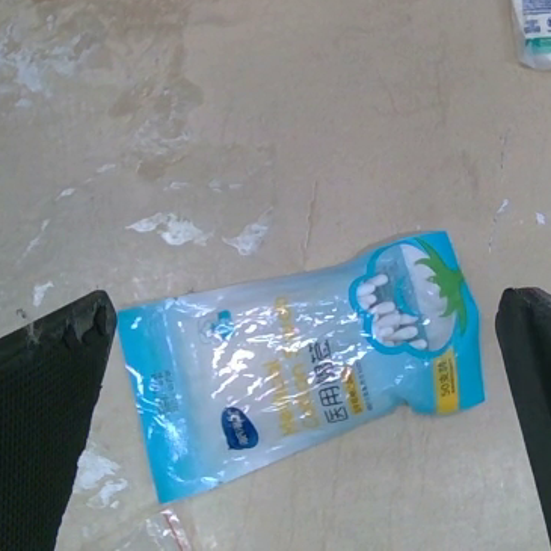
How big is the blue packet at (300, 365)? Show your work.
True span ≈ 17.3 cm
Opposite edges: (138, 407), (478, 320)
Apparent span = √((478 − 138)² + (407 − 320)²) = 351 px
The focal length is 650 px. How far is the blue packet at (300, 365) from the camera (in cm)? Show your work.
Distance = focal length × true span ÷ apparent span = 650 × 17.3 ÷ 351 = 32.0 cm
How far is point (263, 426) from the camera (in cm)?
31.1
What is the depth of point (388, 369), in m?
0.31
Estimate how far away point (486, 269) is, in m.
0.35
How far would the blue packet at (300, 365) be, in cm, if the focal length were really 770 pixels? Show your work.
Distance = focal length × true span ÷ apparent span = 770 × 17.3 ÷ 351 = 38.0 cm
